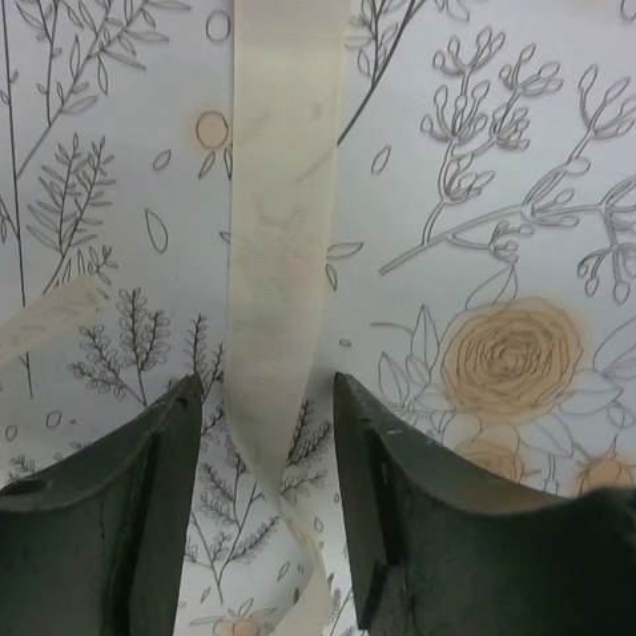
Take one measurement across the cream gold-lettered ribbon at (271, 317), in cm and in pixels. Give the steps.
Real size ≈ 2.5 cm
Edges: (228, 316), (320, 319)
Size in pixels = √((320 - 228)² + (319 - 316)²) = 92 px
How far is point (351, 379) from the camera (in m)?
0.139
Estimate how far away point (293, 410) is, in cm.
15.5
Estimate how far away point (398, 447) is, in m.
0.091
